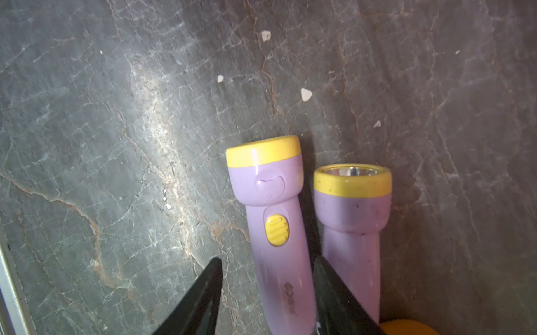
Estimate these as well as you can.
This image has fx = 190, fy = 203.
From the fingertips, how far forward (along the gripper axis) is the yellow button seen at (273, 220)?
0.7 inches.
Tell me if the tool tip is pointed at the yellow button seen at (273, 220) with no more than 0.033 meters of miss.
yep
